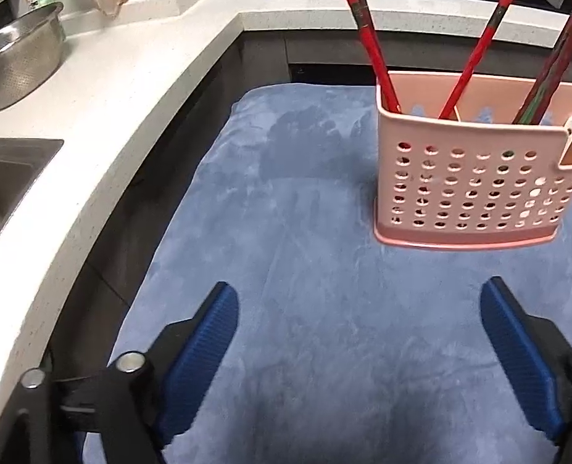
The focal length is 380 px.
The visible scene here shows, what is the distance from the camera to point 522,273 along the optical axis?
295 millimetres

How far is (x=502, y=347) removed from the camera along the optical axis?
92mm

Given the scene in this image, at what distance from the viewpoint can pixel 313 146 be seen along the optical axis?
432 millimetres

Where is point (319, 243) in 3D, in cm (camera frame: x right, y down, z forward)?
(3.1, 1.0, 35.4)

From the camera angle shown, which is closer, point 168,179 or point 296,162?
point 296,162

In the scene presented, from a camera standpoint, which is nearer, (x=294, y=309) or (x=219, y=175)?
(x=294, y=309)

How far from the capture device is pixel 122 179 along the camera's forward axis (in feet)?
1.314

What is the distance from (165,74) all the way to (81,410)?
0.504m

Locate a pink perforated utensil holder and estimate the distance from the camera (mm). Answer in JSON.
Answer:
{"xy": [479, 180], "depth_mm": 256}

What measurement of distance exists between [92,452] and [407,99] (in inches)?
15.99

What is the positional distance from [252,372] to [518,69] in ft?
2.199

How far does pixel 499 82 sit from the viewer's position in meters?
0.244

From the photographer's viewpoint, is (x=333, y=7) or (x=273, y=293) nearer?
(x=273, y=293)

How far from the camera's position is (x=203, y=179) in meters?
0.430

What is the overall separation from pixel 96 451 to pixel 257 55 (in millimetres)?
693

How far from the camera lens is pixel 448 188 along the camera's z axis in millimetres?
266

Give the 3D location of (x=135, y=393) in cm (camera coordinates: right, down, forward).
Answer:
(-3.4, 3.6, 7.4)

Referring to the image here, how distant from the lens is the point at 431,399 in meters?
0.252

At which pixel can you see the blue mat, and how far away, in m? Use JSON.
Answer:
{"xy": [356, 323], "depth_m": 0.302}
